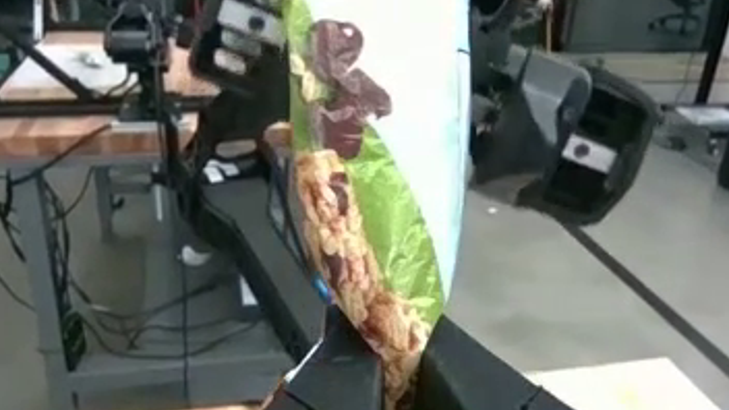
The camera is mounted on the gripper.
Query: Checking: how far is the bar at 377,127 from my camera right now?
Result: roughly 0.09 meters
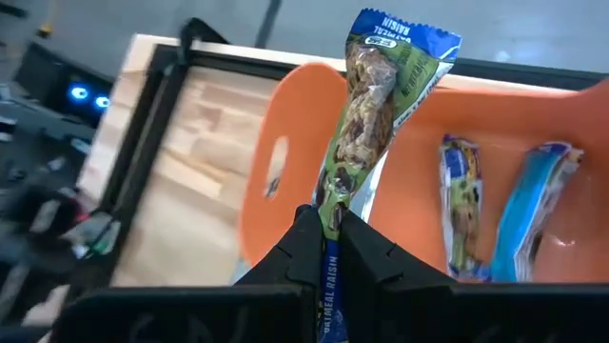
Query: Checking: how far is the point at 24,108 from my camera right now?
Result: roughly 1.50 meters
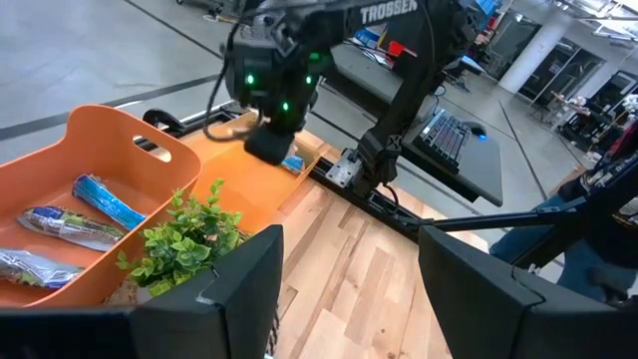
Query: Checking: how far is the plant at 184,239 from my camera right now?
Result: roughly 0.30 meters
